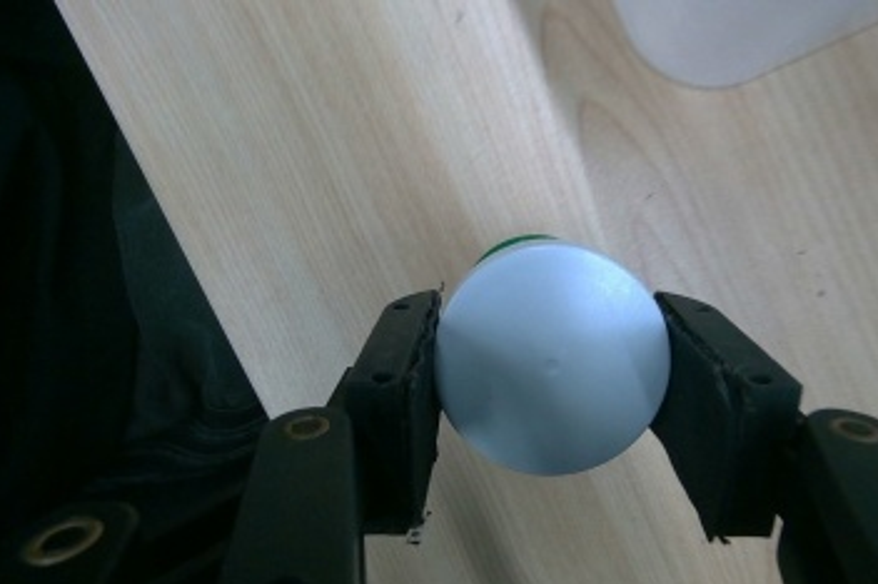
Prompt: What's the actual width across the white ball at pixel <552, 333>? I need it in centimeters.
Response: 3.8 cm

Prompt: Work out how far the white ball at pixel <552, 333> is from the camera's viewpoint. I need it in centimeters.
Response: 8.6 cm

